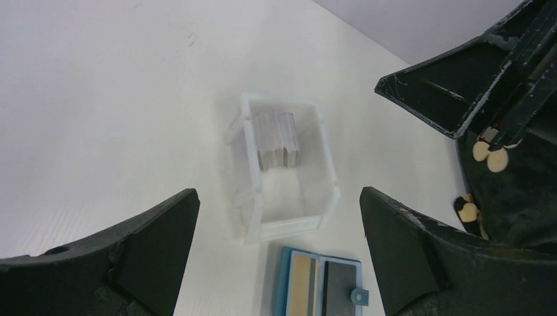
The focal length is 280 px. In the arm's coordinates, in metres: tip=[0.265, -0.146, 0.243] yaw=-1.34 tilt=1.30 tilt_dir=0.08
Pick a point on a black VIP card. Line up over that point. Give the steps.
Black VIP card: at (339, 284)
Going straight down, the gripper lands at: (189, 239)
Offset right in the picture ≈ 0.211 m
Offset up in the picture ≈ -0.055 m
Picture right, in the arm's axes = (cos(yaw), sin(yaw)) = (cos(-1.34), sin(-1.34)) = (0.229, -0.973)
Picture up, in the arm's axes = (-sin(yaw), cos(yaw)) = (0.973, 0.229)
Move = offset right × picture right + offset up × picture up = 0.211 × (0.229, -0.973) + (-0.055) × (0.973, 0.229) = (-0.005, -0.218) m
New position = tip + move = (0.265, -0.146) + (-0.005, -0.218) = (0.260, -0.364) m
Distance to move = √((-0.005)² + (-0.218)²) = 0.218 m
Lined up to begin with (within 0.02 m)? 0.218 ≥ 0.02, so no
